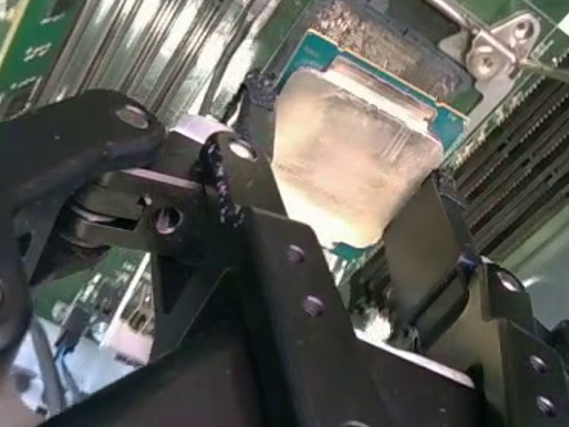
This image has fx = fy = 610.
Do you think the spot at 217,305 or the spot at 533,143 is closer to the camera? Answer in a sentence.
Of the spot at 217,305 and the spot at 533,143, nearest the camera position is the spot at 217,305.
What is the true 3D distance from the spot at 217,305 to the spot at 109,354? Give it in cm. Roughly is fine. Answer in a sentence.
The real-world distance between the spot at 217,305 and the spot at 109,354 is approximately 18 cm.
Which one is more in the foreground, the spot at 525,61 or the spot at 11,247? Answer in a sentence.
When the spot at 525,61 and the spot at 11,247 are compared by distance to the camera, the closer is the spot at 11,247.
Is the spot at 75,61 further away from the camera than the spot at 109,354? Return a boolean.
False
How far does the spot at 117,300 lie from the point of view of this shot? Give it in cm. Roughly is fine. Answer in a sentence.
The z-distance from the camera to the spot at 117,300 is 23 cm.
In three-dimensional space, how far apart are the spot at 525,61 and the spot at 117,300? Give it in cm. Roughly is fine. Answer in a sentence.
Measured in 3D, the distance from the spot at 525,61 to the spot at 117,300 is 17 cm.
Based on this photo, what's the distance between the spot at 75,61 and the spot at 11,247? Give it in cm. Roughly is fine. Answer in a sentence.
A string stretched from the spot at 75,61 to the spot at 11,247 would measure 12 cm.
